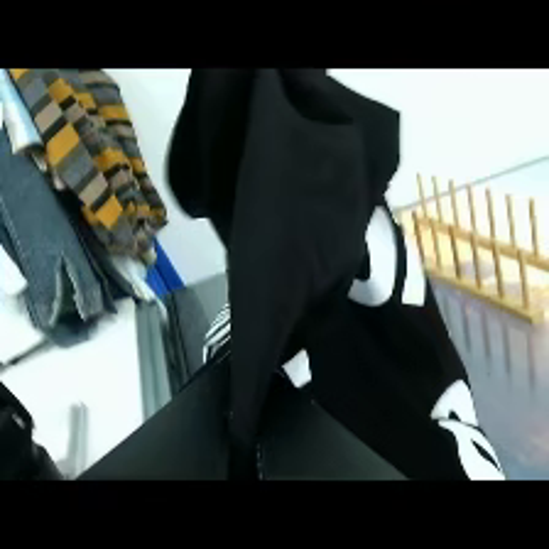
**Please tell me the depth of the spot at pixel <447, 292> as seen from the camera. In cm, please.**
Looks like 84.3 centimetres.

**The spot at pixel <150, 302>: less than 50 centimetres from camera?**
No

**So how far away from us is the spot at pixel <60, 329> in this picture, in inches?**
I'd say 40.4 inches.

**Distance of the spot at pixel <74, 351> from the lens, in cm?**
Close to 100.9 centimetres.

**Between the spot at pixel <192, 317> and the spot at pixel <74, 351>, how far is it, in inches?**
It comes to 8.7 inches.

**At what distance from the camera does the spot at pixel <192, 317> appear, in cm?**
About 100.1 centimetres.

